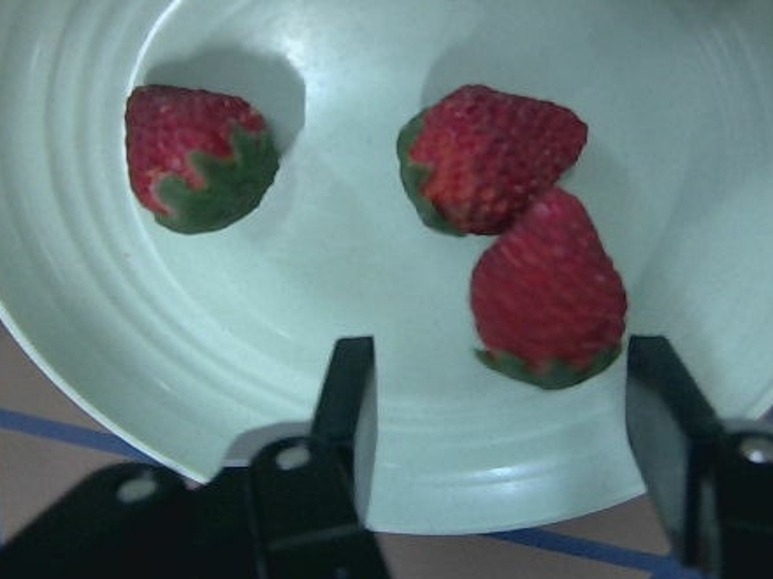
Is the 2 cm opening of the gripper too small for the red strawberry seen at (202,157)? True or false? true
Left or right: in which direction does the red strawberry seen at (202,157) need to move to be horizontally centred, with the camera kept still? right
